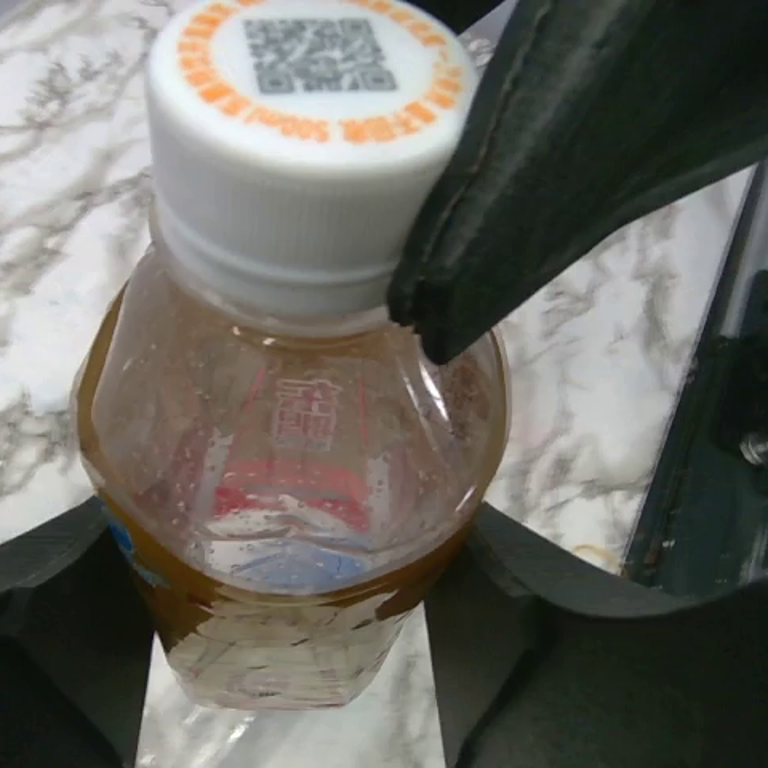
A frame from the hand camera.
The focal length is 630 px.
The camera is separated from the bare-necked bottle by 8.2 cm.
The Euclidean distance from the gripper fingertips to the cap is 10.3 cm.
